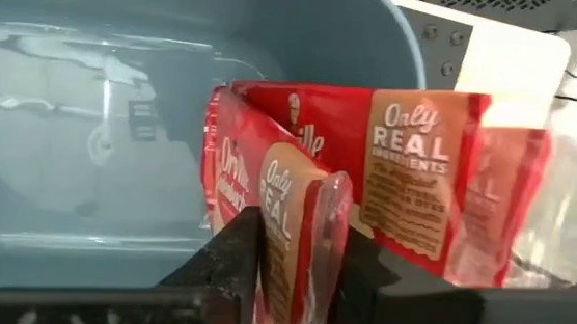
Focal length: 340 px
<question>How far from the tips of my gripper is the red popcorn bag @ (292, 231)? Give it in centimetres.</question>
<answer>3.1</answer>
